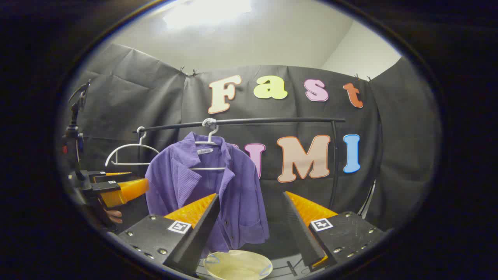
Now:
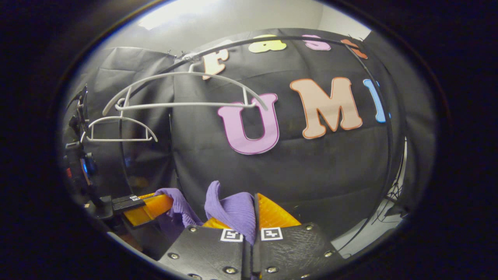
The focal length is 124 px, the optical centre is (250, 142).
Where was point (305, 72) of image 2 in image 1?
[294, 127]
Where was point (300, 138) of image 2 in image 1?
[276, 180]
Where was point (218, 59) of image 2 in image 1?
[225, 96]
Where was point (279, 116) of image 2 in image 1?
[263, 162]
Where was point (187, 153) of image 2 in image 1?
hidden
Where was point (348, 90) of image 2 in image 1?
[325, 147]
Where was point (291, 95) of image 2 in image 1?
[276, 148]
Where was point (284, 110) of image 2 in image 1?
[268, 159]
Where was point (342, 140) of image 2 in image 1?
[309, 184]
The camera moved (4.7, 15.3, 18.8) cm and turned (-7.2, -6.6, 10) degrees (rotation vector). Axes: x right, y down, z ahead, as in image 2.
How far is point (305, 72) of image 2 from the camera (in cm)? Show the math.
In image 1: (294, 127)
Lens distortion: too large to triangulate
Depth by eye ≈ 47.2 cm
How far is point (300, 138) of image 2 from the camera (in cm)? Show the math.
In image 1: (276, 180)
Lens distortion: too large to triangulate
Depth by eye ≈ 50.5 cm
